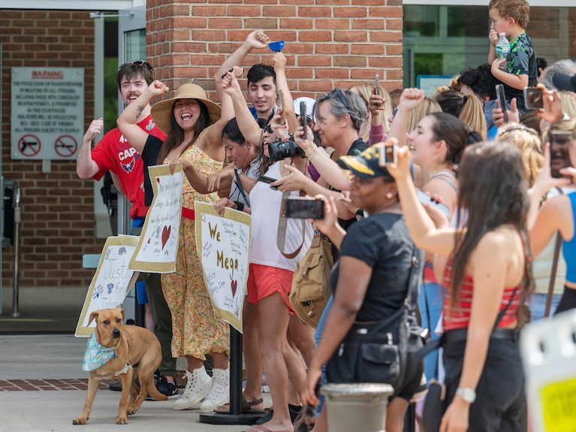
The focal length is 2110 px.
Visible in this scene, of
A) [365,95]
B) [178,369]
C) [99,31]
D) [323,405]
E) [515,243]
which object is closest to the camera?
[515,243]

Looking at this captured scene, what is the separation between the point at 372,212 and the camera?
812 centimetres

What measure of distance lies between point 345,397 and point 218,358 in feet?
20.0

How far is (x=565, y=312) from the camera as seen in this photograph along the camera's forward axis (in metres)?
7.71

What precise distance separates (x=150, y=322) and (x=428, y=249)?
786 cm

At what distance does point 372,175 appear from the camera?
790 centimetres

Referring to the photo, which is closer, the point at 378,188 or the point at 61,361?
the point at 378,188

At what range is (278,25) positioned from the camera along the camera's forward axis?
15750mm

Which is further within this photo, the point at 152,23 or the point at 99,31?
the point at 99,31

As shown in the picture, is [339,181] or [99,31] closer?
[339,181]

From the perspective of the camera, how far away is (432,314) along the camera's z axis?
9397mm

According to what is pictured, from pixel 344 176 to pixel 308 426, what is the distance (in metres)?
1.20

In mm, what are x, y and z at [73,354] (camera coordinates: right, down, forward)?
(-1820, 1177, 17895)

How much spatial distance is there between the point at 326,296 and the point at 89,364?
2358 millimetres

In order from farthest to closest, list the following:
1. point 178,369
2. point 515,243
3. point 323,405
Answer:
1. point 178,369
2. point 323,405
3. point 515,243

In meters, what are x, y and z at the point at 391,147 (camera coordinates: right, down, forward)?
(0.36, -0.24, 7.43)

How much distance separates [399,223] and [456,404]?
113cm

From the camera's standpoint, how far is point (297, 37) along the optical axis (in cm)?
1579

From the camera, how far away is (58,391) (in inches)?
570

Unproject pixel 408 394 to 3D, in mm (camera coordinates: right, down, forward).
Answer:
(470, 692, 8222)

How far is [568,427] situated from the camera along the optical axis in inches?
175

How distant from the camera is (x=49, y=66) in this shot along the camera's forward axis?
24.5 m

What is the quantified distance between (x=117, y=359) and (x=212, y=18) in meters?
3.86
